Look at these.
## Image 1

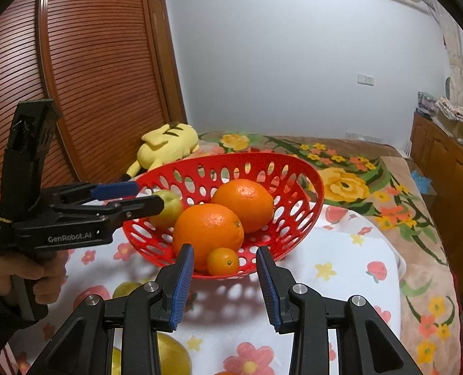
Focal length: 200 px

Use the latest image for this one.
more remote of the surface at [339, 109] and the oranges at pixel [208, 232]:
The surface at [339, 109]
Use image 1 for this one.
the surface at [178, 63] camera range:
1.94 m
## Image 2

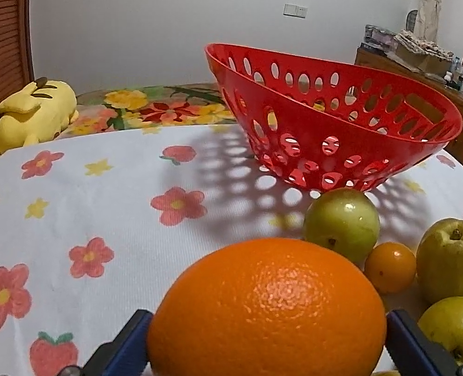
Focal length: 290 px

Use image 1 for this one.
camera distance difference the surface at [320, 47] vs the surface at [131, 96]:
0.44 m
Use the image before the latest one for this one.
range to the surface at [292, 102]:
1.80 m
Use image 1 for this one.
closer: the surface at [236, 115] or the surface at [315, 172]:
The surface at [315, 172]
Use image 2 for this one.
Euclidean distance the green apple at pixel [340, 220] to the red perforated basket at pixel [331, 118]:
0.06 m
